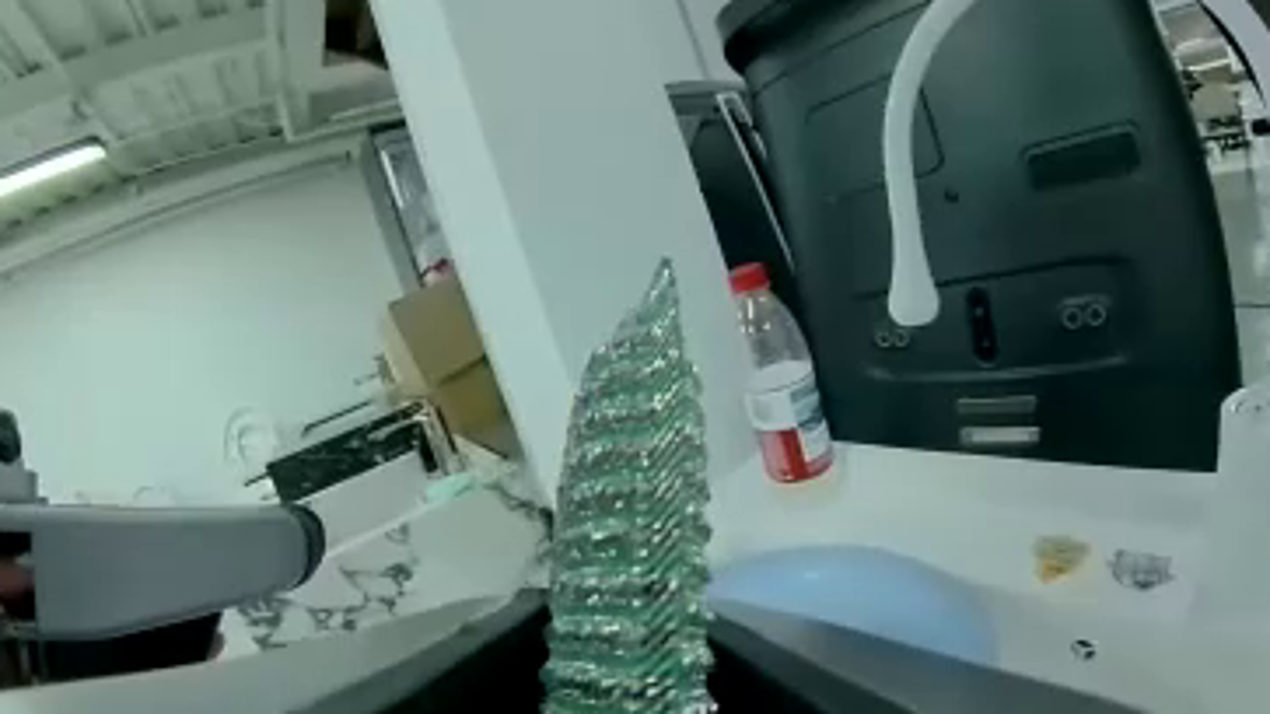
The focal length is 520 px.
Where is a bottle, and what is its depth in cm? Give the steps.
Position in the image: (785, 397)
Edges: (750, 268), (803, 479)
Apparent size = √((803 − 750)² + (479 − 268)²) = 218 px
Real size ≈ 18.7 cm
Distance = focal length × real size ÷ apparent size = 520 × 18.7 ÷ 218 = 44.6 cm
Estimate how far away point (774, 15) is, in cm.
58.5
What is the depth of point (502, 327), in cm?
61.6
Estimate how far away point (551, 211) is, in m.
0.51
